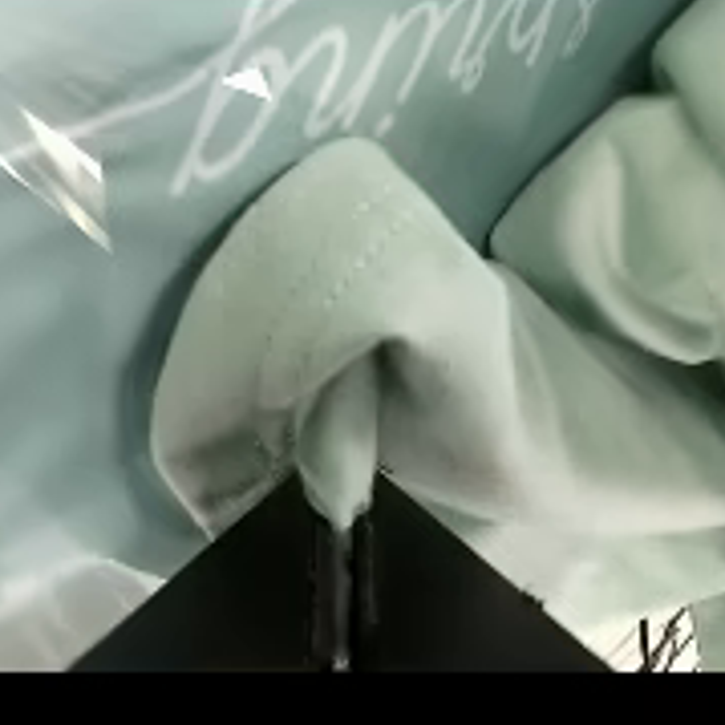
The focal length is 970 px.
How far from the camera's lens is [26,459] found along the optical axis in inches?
5.16

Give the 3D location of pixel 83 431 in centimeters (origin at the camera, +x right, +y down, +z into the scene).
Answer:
(-3.9, 1.0, 13.6)

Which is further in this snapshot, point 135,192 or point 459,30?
point 459,30

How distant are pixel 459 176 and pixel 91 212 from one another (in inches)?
2.91

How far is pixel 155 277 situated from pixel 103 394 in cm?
1.9

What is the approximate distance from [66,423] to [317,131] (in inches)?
2.11

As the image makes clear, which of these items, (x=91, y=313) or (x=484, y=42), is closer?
(x=91, y=313)

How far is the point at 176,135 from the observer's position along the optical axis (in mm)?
119

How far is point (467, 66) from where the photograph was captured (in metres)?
0.154

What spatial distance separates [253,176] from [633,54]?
0.095 meters

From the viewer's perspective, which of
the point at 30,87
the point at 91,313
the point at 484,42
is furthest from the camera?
the point at 484,42

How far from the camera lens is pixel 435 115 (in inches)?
6.07

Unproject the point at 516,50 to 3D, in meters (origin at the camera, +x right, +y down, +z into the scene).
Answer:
(0.026, -0.052, 0.161)

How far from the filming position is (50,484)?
138mm

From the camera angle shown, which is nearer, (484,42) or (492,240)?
(484,42)

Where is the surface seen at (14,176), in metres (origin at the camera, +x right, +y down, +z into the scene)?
(-0.038, -0.020, 0.106)

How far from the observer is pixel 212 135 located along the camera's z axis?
0.123m

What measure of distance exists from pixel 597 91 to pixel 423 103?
0.175ft

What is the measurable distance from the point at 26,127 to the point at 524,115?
0.097 m

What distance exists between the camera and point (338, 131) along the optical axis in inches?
5.51

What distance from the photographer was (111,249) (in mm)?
121

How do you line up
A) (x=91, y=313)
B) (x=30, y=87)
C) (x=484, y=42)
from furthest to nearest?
(x=484, y=42)
(x=91, y=313)
(x=30, y=87)

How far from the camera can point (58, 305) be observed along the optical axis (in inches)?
4.74
